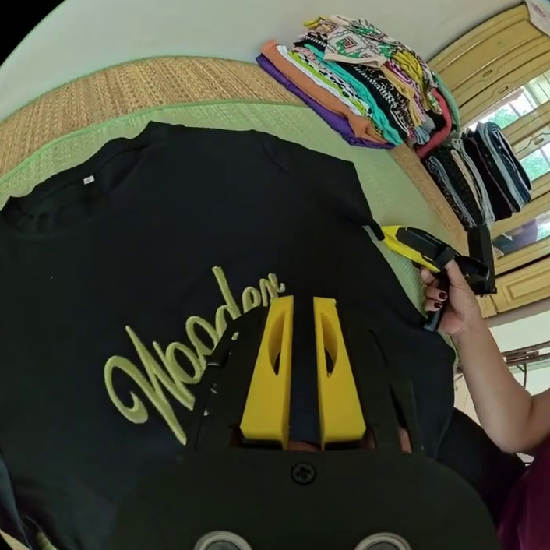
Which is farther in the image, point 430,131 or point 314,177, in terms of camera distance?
point 430,131

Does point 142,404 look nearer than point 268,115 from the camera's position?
Yes

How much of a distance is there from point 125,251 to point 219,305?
5.87 inches

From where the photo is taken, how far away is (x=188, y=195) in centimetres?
33.1

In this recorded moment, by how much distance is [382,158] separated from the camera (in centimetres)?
77.7

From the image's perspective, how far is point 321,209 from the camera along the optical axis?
0.432 m

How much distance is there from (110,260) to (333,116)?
30.38 inches

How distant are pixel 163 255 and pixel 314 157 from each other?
44.0 centimetres

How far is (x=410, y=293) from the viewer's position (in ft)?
1.576

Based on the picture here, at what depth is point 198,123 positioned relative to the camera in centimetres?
41.5

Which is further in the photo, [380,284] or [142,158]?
[380,284]

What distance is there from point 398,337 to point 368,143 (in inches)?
28.89

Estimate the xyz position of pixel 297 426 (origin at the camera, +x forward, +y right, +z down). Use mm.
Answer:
(251, 26, 205)

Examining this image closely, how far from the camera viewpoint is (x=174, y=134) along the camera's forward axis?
1.186 feet

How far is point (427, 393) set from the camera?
0.357m

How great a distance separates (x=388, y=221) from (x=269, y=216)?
388 mm

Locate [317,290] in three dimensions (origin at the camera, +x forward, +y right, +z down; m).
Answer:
(0.358, 0.070, 0.024)

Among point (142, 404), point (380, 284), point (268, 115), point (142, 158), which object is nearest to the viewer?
point (142, 404)

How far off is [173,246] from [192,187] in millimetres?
114

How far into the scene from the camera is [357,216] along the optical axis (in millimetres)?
471

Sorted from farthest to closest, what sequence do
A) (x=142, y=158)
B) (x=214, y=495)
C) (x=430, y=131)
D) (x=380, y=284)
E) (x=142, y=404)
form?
(x=430, y=131) > (x=380, y=284) > (x=142, y=158) > (x=142, y=404) > (x=214, y=495)

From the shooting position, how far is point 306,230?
397mm

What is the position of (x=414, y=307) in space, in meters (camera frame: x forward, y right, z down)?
(0.449, 0.332, 0.069)
